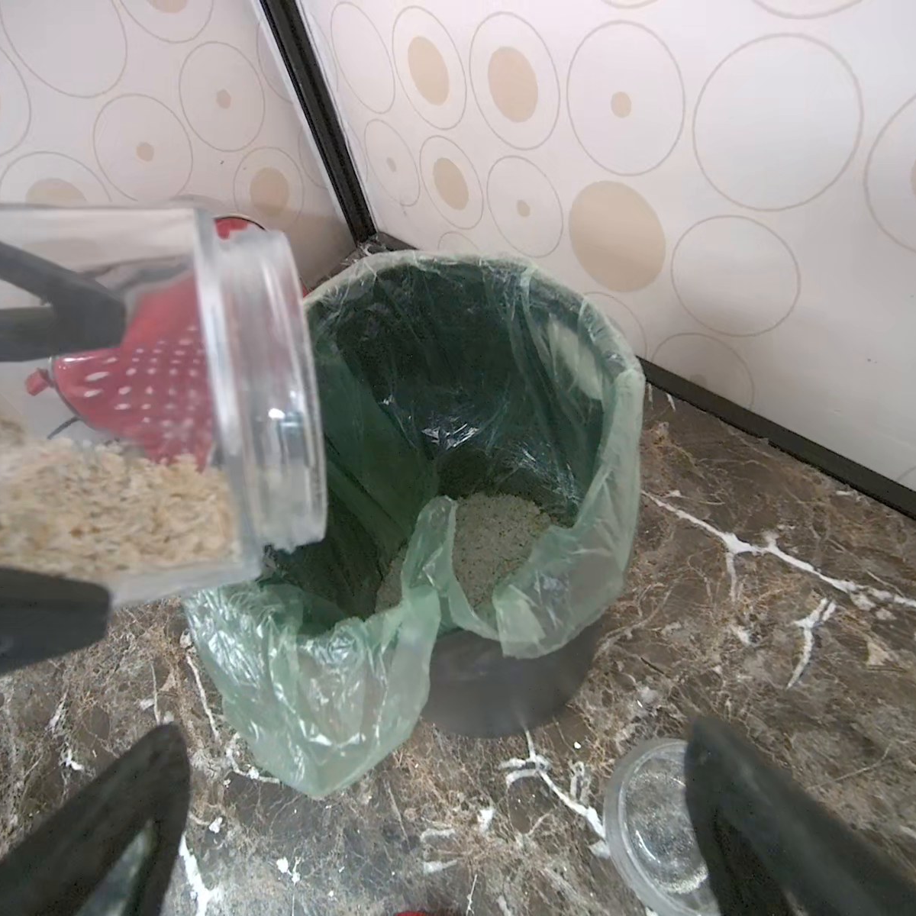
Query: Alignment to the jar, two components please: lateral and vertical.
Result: 2.9 inches left / 2.3 inches up.
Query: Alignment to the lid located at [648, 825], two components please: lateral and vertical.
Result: 5.3 inches right / 10.0 inches down.
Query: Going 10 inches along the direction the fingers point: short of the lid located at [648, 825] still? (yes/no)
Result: No.
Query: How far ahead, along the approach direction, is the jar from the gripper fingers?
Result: 0.7 inches.
